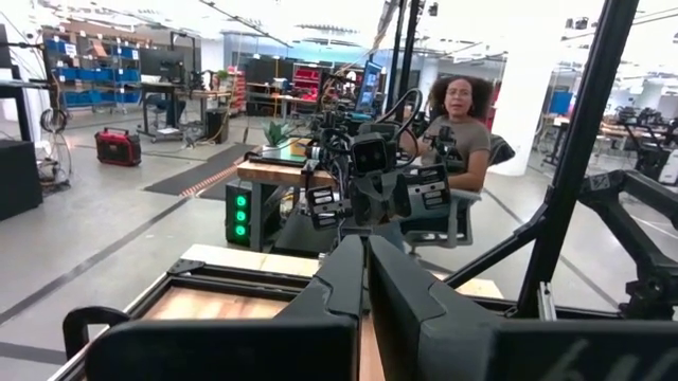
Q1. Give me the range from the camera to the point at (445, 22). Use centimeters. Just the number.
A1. 486.5

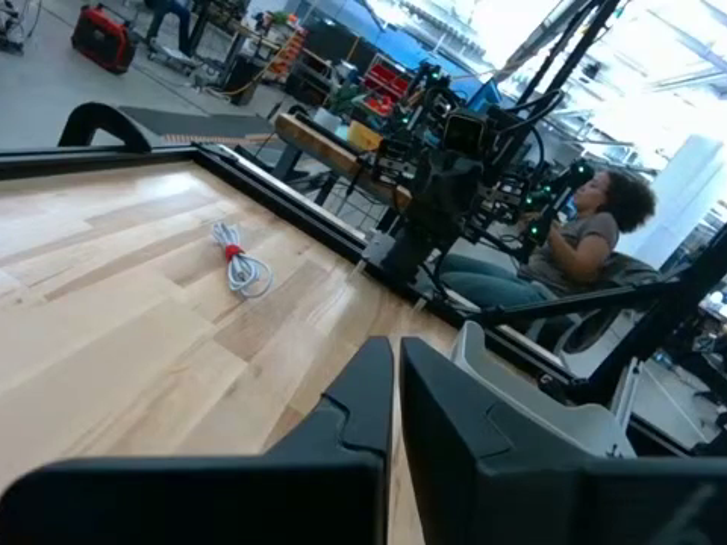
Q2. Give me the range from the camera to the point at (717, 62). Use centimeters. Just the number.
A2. 403.3

